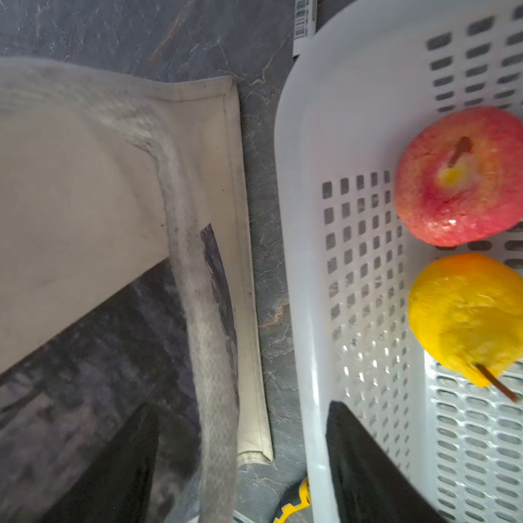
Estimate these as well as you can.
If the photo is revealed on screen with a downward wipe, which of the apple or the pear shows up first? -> the apple
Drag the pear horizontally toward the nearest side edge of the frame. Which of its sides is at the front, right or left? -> right
